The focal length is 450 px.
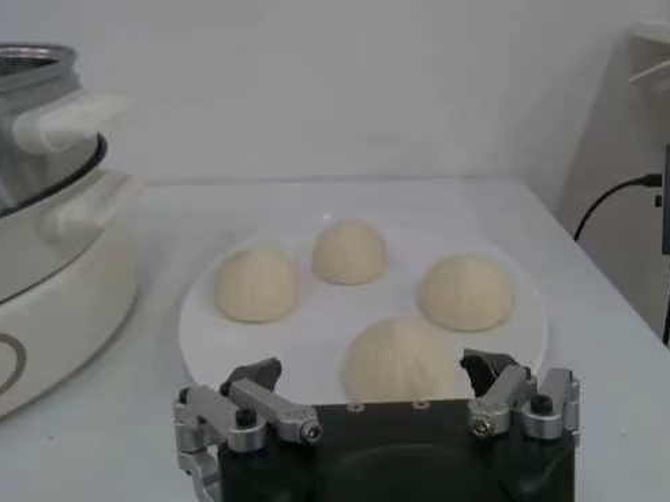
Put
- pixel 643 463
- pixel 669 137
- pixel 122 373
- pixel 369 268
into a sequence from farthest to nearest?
pixel 669 137
pixel 369 268
pixel 122 373
pixel 643 463

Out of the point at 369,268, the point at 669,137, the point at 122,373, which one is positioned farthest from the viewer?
the point at 669,137

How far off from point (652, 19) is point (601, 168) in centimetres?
20.3

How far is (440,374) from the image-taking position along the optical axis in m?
0.317

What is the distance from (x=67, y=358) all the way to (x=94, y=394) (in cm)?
4.1

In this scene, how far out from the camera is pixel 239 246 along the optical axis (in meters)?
0.509

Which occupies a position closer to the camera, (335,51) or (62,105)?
(62,105)

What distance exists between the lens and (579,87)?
61.0 centimetres

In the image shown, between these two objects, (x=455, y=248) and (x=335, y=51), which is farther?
(x=335, y=51)

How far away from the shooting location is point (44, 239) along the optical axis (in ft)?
1.053

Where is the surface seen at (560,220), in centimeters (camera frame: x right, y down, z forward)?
(36.8, -5.0, 72.0)

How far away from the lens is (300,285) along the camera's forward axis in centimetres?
45.3

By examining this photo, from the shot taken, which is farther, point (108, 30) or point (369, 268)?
point (108, 30)

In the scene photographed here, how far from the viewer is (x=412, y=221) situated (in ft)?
1.907

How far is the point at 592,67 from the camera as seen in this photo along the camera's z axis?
593mm

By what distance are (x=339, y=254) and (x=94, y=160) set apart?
0.242 m

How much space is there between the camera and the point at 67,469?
292 millimetres

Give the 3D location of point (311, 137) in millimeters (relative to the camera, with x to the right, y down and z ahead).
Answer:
(-34, -167, 667)

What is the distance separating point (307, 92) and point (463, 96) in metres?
0.217

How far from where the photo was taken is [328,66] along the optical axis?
2.004 feet

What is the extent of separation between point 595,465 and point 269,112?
564mm

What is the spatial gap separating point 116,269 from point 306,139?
0.355m

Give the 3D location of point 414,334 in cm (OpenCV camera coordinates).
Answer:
(6.0, 6.4, 33.9)
